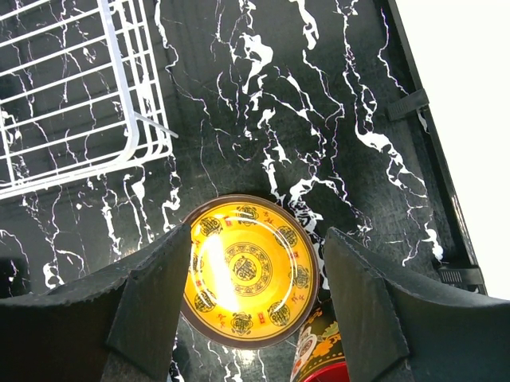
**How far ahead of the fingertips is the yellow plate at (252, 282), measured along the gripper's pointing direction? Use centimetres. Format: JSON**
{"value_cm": 5.2}

